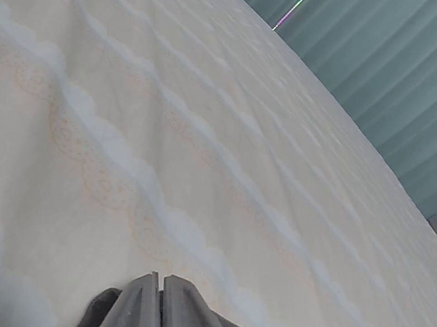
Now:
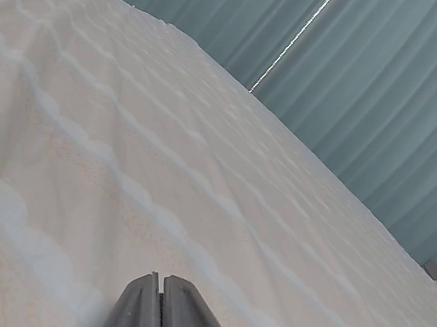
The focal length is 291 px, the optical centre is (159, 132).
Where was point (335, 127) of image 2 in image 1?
[356, 72]
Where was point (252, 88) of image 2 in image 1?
[276, 25]
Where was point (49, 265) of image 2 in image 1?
[114, 145]
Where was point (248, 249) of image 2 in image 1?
[265, 159]
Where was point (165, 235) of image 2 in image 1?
[198, 136]
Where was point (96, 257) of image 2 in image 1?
[148, 144]
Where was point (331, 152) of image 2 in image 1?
[350, 95]
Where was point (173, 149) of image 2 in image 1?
[202, 71]
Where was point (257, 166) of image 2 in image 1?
[276, 95]
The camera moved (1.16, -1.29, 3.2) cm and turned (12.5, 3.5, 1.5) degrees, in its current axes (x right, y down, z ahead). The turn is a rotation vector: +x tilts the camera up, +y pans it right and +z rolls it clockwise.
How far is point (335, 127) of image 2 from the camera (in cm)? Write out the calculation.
In image 1: (356, 72)
Lens distortion: too large to triangulate
Depth ≈ 123.3 cm
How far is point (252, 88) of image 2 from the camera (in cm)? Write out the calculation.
In image 1: (276, 25)
Lens distortion: too large to triangulate
Depth ≈ 136.5 cm
